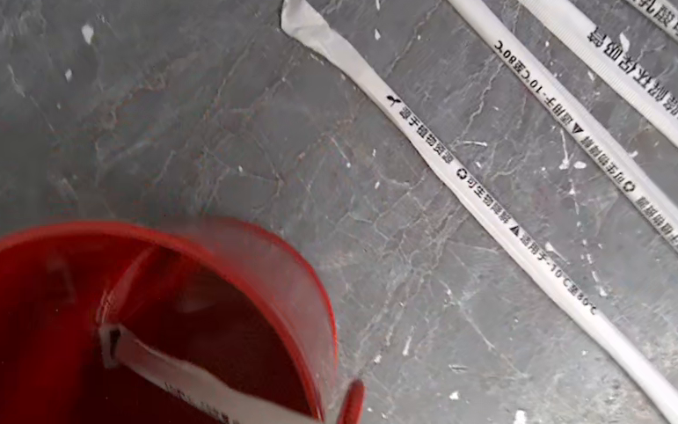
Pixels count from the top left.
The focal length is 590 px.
| the surface at (621,178) camera range | 22 cm |
| the surface at (608,355) camera range | 23 cm |
| the surface at (381,388) camera range | 23 cm |
| the surface at (437,135) camera range | 23 cm |
| the surface at (441,322) camera range | 23 cm |
| the surface at (659,57) camera range | 23 cm |
